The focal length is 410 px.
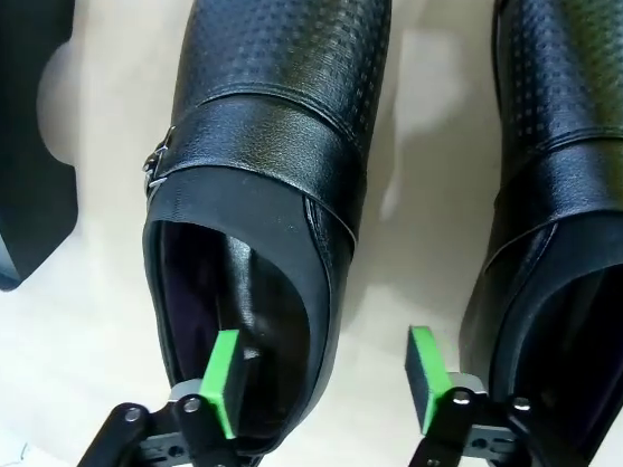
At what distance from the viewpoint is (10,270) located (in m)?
0.188

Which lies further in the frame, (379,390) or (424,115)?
(379,390)

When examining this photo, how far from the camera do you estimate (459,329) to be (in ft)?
0.687

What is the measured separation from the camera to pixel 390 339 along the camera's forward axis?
22.0 cm

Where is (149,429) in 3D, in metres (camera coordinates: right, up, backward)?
(-0.042, -0.050, -0.090)

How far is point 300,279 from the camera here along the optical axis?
111 mm

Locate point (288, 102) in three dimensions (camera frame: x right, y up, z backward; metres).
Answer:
(-0.007, 0.038, -0.113)

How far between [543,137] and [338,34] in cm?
7.3

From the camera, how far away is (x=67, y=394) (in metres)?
0.318

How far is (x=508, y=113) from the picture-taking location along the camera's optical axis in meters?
0.132

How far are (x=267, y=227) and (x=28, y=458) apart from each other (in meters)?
0.846

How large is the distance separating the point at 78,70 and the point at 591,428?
316mm

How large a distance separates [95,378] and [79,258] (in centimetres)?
11.6

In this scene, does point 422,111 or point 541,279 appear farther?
point 422,111

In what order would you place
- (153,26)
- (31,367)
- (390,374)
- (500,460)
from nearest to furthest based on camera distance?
(500,460) → (153,26) → (390,374) → (31,367)

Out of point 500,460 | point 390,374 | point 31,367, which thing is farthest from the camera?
point 31,367

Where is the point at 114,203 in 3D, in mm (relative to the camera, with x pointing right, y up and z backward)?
(-119, 18, -226)

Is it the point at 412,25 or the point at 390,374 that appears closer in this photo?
the point at 412,25

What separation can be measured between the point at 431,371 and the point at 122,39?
21.6 centimetres

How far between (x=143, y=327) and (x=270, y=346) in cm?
14.0

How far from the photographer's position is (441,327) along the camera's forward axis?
21.1cm

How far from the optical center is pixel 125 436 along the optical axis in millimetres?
85

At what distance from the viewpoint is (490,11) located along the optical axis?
0.492 ft
